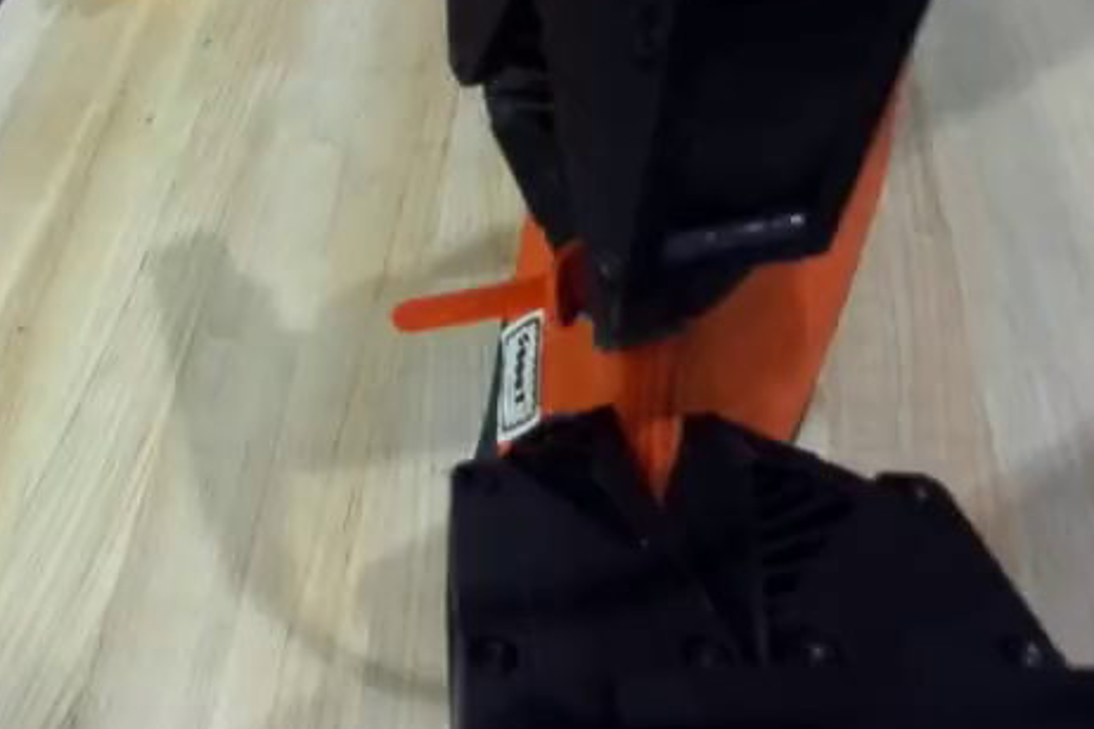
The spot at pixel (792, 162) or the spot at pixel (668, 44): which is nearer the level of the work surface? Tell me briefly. It's the spot at pixel (792, 162).
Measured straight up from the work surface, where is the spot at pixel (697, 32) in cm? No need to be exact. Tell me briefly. It's 19 centimetres up.
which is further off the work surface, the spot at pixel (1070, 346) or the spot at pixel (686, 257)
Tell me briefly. The spot at pixel (686, 257) is higher.
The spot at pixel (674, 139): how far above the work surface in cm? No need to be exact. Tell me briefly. It's 18 centimetres up.
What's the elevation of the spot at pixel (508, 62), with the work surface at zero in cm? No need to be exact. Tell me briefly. It's 15 centimetres up.
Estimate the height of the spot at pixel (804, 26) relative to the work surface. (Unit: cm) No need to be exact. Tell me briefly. It's 19 centimetres up.
